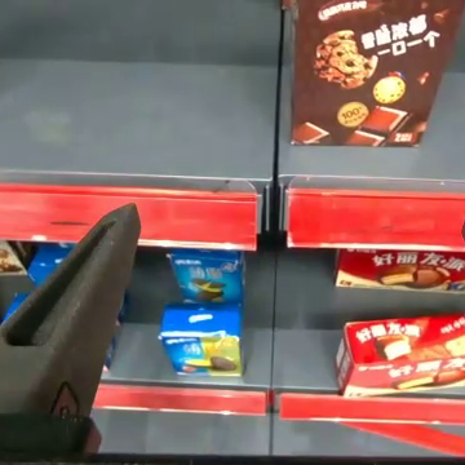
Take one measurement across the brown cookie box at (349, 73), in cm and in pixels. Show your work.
Actual size ≈ 9.5 cm
Opposite edges: (295, 73), (442, 73)
Size in pixels = 442 - 295 = 147 px
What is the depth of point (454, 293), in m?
0.685
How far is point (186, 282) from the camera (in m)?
0.584
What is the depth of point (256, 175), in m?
0.288
